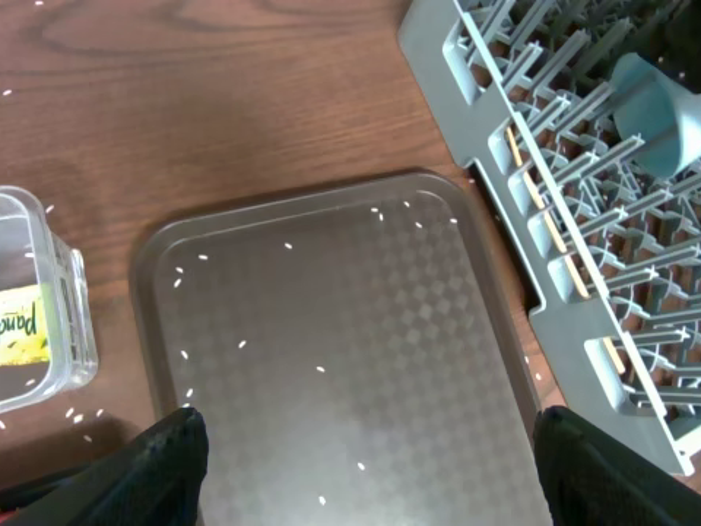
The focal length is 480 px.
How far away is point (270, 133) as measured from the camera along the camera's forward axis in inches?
17.27

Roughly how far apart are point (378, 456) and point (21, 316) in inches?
11.42

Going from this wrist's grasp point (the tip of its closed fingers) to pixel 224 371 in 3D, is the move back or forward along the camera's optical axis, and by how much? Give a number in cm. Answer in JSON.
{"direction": "forward", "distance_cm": 28.5}

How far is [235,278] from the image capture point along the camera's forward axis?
0.40 meters

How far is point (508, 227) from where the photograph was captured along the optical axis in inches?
16.41

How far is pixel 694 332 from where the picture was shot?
1.456 feet

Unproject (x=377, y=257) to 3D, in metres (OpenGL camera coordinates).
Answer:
(0.025, 0.005, -0.423)

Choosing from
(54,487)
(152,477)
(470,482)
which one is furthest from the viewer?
(470,482)

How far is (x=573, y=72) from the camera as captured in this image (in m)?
0.49

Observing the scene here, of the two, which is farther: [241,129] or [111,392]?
[241,129]

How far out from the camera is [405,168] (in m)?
0.45

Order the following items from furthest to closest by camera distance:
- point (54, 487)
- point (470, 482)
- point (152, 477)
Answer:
point (470, 482) → point (54, 487) → point (152, 477)

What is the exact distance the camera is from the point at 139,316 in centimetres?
38.0

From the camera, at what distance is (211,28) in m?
0.45

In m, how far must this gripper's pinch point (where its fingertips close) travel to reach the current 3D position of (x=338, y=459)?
0.31

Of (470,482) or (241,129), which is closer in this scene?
(470,482)

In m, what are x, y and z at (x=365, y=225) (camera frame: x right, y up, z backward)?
(0.014, 0.034, -0.429)

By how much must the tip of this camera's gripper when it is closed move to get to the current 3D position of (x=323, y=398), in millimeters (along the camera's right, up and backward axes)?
(-25, -76, -292)

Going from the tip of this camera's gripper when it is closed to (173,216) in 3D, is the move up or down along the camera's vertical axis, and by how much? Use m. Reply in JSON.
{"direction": "up", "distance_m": 0.073}

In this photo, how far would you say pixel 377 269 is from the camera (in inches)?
16.57

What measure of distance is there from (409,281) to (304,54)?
0.24 metres

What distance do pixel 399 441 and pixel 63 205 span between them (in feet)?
1.10

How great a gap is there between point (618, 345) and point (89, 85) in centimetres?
48.8

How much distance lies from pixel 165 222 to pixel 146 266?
4.0 cm

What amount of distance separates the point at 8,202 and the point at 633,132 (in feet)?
1.67

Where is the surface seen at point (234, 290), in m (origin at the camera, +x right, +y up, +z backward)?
(-0.095, -0.022, -0.397)
